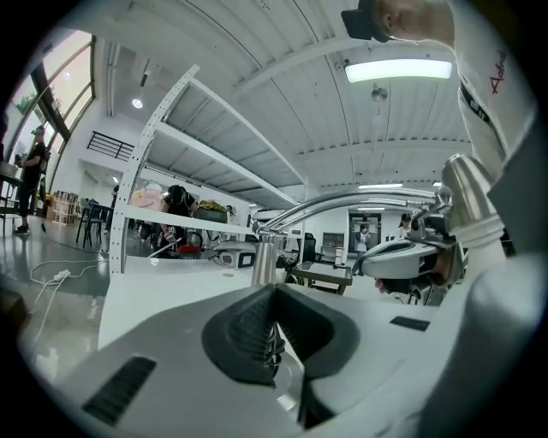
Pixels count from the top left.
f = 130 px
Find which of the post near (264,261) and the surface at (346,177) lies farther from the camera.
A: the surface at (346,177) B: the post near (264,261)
A: the surface at (346,177)

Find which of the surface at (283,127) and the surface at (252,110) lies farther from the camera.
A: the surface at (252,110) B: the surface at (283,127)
B: the surface at (283,127)

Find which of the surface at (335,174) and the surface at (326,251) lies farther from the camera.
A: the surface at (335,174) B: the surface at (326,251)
B: the surface at (326,251)

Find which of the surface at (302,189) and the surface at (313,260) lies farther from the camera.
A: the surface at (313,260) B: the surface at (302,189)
B: the surface at (302,189)

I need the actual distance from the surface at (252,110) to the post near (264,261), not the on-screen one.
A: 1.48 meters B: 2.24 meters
B: 2.24 meters

